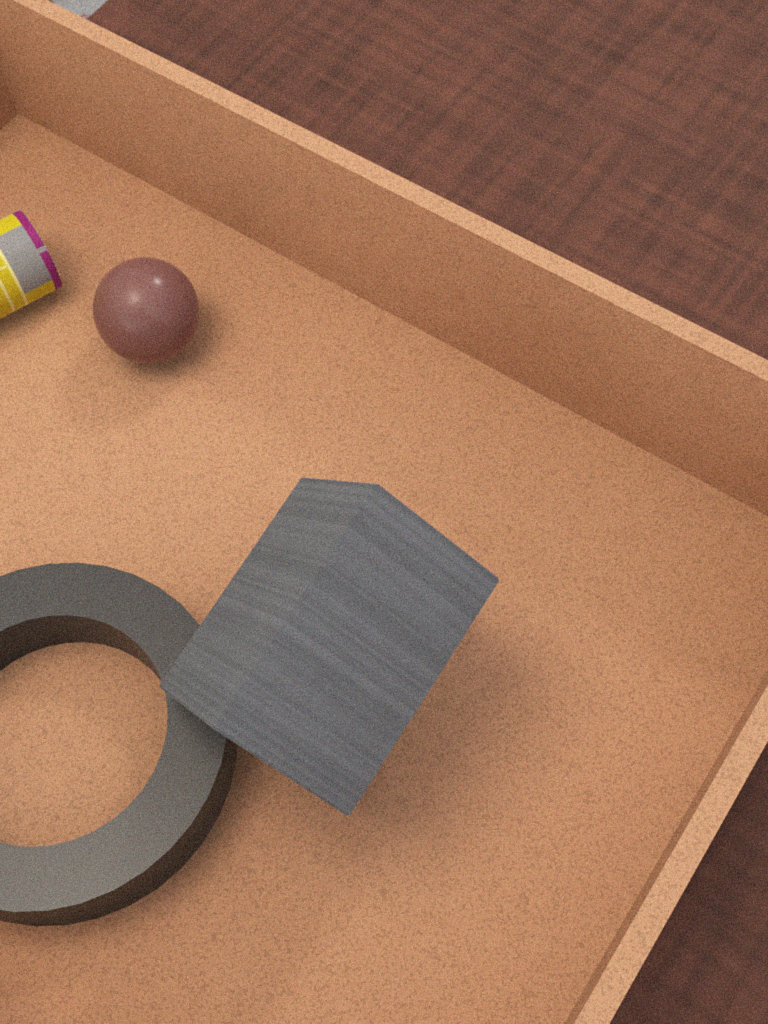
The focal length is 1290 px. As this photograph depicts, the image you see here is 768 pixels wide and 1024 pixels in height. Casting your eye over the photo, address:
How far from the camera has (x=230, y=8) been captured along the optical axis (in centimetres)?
59.4

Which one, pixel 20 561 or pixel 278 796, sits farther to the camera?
pixel 20 561

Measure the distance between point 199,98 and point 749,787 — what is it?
0.308 metres

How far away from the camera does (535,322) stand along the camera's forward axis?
1.489ft

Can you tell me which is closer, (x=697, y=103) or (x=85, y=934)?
(x=85, y=934)

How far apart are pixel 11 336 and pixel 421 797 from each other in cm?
24.4

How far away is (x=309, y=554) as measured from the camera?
36.6 centimetres

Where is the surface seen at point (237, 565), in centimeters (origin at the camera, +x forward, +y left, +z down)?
(45.9, 5.2, 1.9)

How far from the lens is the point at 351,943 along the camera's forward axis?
39.8cm

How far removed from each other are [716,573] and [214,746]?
0.184 metres

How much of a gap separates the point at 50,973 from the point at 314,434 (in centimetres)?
20.6

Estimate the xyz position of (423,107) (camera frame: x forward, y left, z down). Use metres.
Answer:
(0.562, -0.017, -0.176)

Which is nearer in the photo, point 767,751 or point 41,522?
point 767,751

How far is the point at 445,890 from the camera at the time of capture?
405mm

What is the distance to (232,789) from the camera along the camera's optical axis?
42.1 centimetres

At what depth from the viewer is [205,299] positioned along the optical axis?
1.685 feet

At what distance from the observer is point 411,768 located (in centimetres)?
42.3
